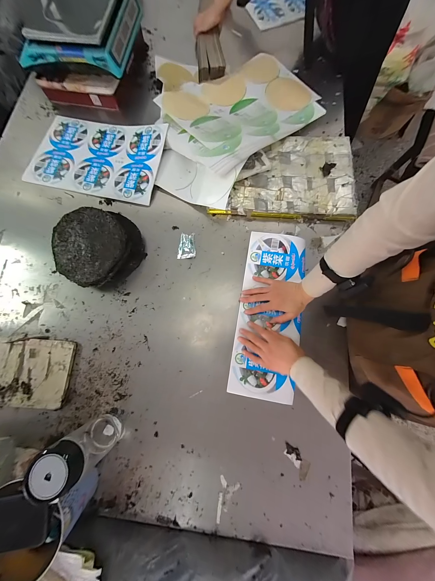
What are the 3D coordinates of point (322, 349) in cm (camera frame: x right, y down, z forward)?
(27.8, 15.5, 53.9)

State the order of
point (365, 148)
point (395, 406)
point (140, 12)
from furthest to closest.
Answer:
point (365, 148), point (140, 12), point (395, 406)

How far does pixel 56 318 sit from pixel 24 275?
17.0cm

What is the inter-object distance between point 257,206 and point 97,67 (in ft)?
2.253

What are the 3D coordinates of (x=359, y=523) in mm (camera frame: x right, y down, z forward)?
(405, 664, 578)

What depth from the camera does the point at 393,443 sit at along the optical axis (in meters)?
0.271

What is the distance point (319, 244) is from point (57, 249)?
73.0 cm

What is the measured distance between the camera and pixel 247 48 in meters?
1.131

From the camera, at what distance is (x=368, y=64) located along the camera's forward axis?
2.411ft

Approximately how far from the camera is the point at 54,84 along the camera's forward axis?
2.275ft

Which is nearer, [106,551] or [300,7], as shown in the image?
[106,551]

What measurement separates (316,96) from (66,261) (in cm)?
97.7

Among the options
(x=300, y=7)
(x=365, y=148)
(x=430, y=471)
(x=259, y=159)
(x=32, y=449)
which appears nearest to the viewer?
(x=430, y=471)

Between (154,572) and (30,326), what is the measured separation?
61.6cm

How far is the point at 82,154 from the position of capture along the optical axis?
68.0 centimetres

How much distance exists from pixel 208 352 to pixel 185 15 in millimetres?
1645

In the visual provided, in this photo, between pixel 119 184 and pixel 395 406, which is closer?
pixel 395 406

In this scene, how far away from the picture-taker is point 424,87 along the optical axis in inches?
49.04

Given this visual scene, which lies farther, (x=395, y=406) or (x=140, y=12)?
(x=140, y=12)

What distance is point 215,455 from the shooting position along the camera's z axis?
1.571ft

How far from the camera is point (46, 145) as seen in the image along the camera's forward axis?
0.694 meters

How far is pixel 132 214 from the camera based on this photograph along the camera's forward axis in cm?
62.5

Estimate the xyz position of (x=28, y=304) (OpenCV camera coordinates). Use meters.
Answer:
(-0.528, 0.038, 0.567)
